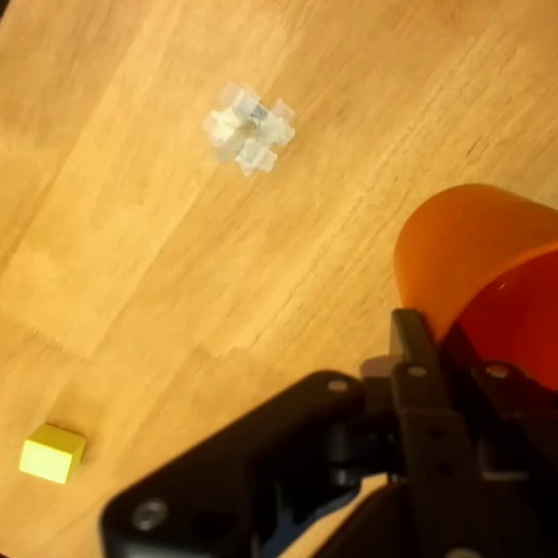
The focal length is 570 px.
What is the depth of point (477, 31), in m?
0.311
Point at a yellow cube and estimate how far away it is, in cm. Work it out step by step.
Pixel: (55, 446)
Edge pixels: (24, 444), (78, 462)
Span in the image = √((78 - 24)² + (462 - 444)²) = 57 px
Real span ≈ 3.9 cm
Depth = focal length · real span / span in the image = 570 · 3.9 / 57 = 39.0 cm
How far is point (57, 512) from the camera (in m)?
0.465
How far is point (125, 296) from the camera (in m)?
0.385
